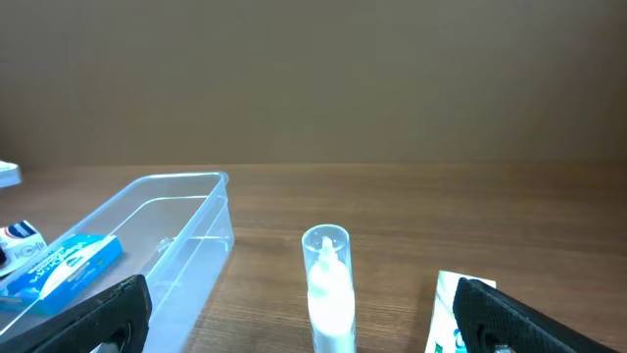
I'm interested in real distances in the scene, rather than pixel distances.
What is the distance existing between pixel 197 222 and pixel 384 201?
0.919 ft

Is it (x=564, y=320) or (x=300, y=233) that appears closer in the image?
(x=564, y=320)

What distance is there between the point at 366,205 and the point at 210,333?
273 millimetres

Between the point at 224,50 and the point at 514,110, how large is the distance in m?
0.502

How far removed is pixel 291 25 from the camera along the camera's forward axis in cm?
52.3

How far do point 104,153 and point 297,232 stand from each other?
1.947 ft

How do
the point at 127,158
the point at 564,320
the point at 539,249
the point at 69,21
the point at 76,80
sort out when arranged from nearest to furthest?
the point at 564,320, the point at 539,249, the point at 69,21, the point at 76,80, the point at 127,158

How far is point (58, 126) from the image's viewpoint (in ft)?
2.467

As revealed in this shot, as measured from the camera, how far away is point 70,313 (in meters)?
0.067

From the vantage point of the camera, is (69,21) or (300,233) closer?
(300,233)

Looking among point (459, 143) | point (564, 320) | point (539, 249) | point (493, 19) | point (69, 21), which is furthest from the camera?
point (69, 21)

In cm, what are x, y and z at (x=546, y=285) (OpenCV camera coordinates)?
(23.1, 10.8, 30.8)

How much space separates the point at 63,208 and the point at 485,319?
2.338 ft

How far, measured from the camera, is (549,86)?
1.590 feet

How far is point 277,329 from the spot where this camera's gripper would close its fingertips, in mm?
231

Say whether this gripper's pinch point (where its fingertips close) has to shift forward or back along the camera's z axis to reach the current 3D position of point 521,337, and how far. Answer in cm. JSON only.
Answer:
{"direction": "back", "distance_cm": 2.7}

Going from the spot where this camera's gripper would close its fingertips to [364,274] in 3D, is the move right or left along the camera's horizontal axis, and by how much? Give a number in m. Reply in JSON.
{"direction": "right", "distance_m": 0.060}

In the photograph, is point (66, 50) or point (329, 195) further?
point (66, 50)

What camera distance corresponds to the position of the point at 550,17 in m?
0.442

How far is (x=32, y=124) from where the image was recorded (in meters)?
0.764

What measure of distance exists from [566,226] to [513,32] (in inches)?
11.11

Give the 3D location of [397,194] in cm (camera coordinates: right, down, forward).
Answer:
(13.5, 3.0, 49.6)

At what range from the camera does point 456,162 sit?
22.47 inches

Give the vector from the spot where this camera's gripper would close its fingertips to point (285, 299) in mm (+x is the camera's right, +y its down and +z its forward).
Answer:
(-26, 94, 234)

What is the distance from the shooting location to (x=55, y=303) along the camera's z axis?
1.131 ft

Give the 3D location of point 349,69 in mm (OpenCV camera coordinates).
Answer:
(65, -179, 536)

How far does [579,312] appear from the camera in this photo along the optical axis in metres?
0.279
